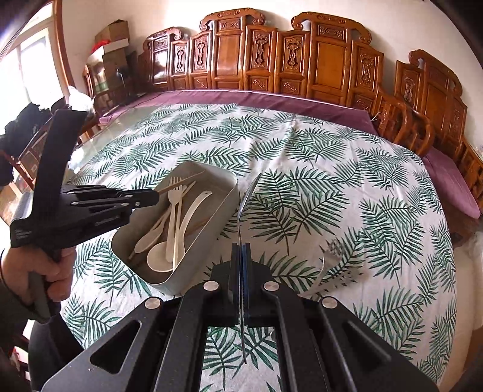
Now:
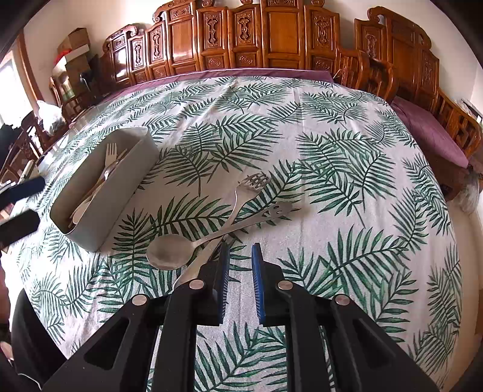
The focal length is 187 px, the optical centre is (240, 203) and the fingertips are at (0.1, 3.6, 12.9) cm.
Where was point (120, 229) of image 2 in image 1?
[205, 276]
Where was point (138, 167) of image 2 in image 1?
[224, 215]
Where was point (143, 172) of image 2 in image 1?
[226, 218]
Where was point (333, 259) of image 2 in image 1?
[379, 311]
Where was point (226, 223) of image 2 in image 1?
[314, 284]
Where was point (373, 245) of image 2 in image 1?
[403, 301]
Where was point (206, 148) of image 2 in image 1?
[286, 203]
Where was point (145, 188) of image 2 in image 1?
[230, 236]
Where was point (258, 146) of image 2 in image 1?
[332, 210]
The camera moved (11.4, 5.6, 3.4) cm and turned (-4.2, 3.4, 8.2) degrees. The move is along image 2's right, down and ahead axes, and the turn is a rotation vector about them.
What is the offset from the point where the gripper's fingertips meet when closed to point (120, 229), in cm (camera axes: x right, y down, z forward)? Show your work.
Match in image 1: (205, 276)
Lens distortion: too large to triangulate
Estimated depth: about 21.3 cm
Right of the camera: about -16.3 cm
Down from the camera: about 3.4 cm
Offset = (right, down, depth) - fingertips = (-16.3, 3.4, 21.3) - (0.1, 3.6, 12.9) = (-16.4, -0.2, 8.4) cm
Is that point where the fingertips would close? no
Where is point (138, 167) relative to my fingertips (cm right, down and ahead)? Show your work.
Match in image 1: (224, 215)
Lens distortion: too large to triangulate
Estimated depth: about 24.5 cm
Right of the camera: about -15.3 cm
Down from the camera: about -5.4 cm
Offset = (right, down, depth) - fingertips = (-15.3, -5.4, 24.5) - (0.1, 3.6, 12.9) = (-15.4, -9.0, 11.6) cm
Is that point where the fingertips would close? no
